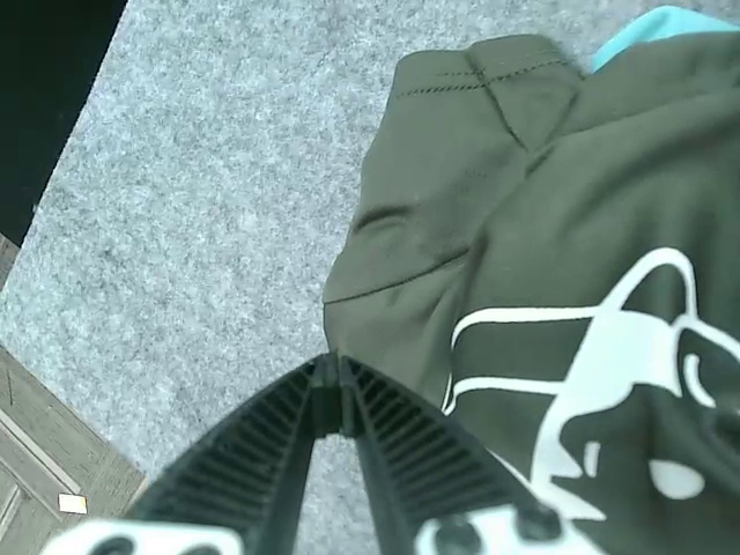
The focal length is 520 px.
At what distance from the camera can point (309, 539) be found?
9.36 inches

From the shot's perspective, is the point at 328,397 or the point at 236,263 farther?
the point at 236,263

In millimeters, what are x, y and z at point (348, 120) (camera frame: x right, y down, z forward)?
(-8, -67, 221)

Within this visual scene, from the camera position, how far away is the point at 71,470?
1.160m

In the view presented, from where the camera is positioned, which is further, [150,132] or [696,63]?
[150,132]

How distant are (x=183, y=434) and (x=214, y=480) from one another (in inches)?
7.24

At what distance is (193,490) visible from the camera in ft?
0.279

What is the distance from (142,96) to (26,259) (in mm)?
110

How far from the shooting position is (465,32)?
20.5 centimetres

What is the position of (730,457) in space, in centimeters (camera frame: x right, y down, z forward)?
(7.1, 3.5, 10.3)

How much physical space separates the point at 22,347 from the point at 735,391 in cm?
31.4

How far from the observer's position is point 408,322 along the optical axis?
0.202 m

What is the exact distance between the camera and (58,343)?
0.900 feet

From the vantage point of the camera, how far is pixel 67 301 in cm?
27.1

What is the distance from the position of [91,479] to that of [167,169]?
3.732 feet

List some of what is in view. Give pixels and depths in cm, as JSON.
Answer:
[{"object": "dark shirt", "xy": [544, 232], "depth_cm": 13.5}, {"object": "teal shirt", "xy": [666, 20], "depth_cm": 15.3}]

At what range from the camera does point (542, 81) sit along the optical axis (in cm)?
18.5

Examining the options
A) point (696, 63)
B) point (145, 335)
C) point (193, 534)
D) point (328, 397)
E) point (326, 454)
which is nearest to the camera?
point (193, 534)
